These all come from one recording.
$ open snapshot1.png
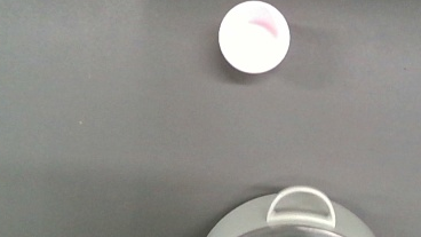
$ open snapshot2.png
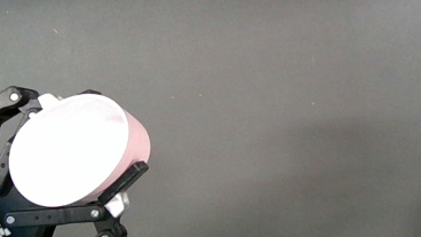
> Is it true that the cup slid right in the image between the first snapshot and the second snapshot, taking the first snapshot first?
no
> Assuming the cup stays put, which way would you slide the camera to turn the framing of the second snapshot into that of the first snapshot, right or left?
left
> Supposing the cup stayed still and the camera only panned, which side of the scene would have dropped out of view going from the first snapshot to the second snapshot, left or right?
left
